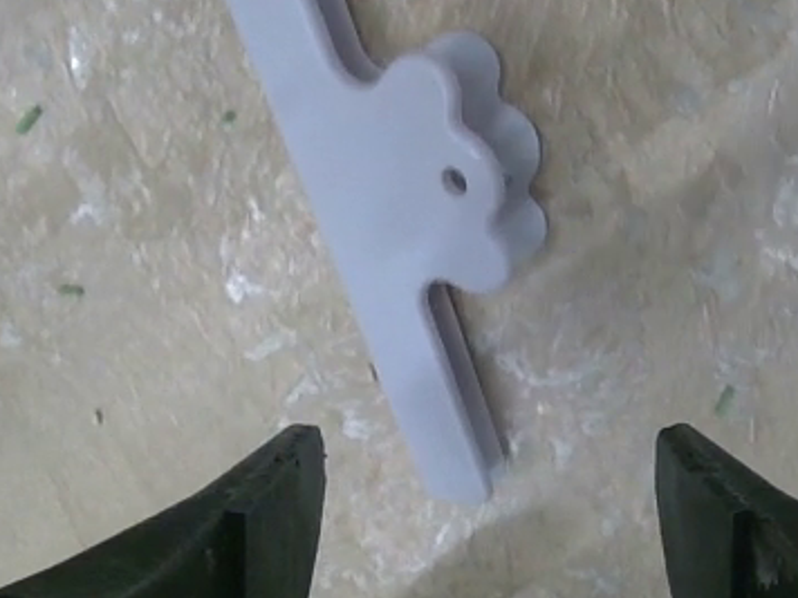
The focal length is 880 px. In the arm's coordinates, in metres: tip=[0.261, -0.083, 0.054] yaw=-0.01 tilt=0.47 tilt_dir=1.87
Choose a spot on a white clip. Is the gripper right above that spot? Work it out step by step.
White clip: pixel (415, 160)
Where the gripper would land: (523, 336)
Gap right in the image ≈ -0.017 m
Gap up in the image ≈ 0.042 m
Image right, in the arm's axes = (cos(yaw), sin(yaw)) = (cos(-0.01), sin(-0.01)) = (1.000, -0.010)
Image up, in the arm's axes = (-sin(yaw), cos(yaw)) = (0.010, 1.000)
Move = gap right * image right + gap up * image up = -0.017 * (1.000, -0.010) + 0.042 * (0.010, 1.000) = (-0.017, 0.042) m
Goal = tip + move = (0.261, -0.083) + (-0.017, 0.042) = (0.244, -0.041) m
Distance to move = sqrt((-0.017)^2 + 0.042^2) = 0.045 m
Lined up (within 0.02 m)? 0.045 >= 0.02, so no
